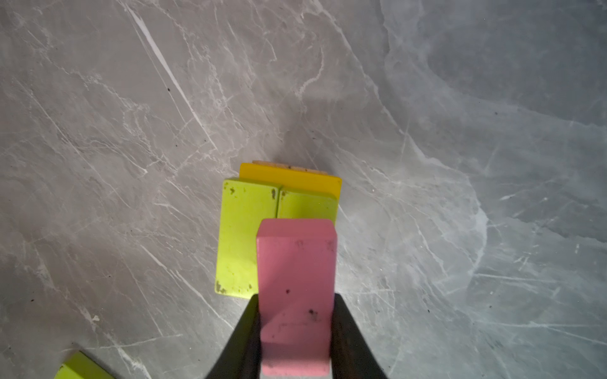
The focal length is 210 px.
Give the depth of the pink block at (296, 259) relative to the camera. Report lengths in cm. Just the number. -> 7.5
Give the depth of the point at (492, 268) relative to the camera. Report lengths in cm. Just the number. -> 17.7
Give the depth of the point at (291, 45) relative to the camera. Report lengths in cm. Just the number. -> 17.4
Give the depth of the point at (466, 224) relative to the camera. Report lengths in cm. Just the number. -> 17.6
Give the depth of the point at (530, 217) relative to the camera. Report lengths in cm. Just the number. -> 17.1
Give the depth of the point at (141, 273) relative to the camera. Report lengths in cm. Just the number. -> 20.5
